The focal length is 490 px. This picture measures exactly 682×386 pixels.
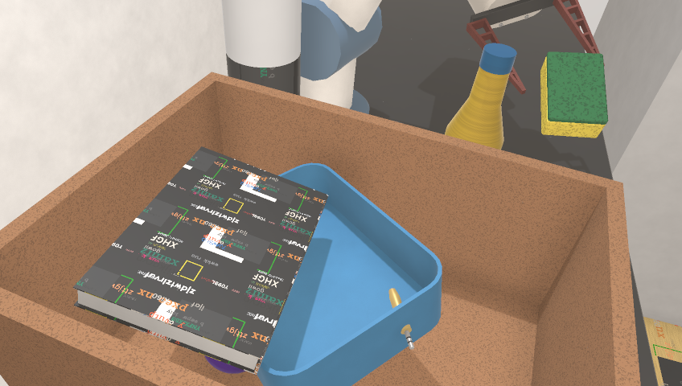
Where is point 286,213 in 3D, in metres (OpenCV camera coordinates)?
(-0.045, 0.017, 0.406)

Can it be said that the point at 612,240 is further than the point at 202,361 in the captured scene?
No

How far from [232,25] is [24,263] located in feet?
1.042

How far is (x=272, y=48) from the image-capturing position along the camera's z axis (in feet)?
1.769

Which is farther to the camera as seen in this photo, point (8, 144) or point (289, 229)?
point (8, 144)

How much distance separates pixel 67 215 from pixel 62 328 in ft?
0.367

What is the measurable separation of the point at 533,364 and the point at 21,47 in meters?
0.755

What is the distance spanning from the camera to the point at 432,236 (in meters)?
0.511

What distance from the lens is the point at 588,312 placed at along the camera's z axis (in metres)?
0.355

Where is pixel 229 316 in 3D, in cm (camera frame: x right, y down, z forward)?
(-7.1, 7.9, 31.4)

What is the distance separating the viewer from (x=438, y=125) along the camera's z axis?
2.543 feet

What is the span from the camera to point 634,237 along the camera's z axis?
4.490ft

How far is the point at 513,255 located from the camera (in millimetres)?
486

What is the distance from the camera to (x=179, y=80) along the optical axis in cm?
109.4

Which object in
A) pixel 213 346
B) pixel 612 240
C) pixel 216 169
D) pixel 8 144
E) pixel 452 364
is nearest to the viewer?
pixel 213 346

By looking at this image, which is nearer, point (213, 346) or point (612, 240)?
point (213, 346)

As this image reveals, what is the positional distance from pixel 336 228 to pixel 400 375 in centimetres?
14.7

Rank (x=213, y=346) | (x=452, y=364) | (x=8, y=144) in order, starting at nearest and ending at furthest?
(x=213, y=346), (x=452, y=364), (x=8, y=144)

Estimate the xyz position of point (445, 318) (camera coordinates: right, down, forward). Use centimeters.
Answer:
(10.6, 12.8, 49.7)

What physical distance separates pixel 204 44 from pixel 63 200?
2.938 feet

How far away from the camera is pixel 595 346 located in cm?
32.0

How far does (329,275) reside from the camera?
43.0 centimetres

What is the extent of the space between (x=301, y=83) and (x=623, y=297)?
1.643 feet
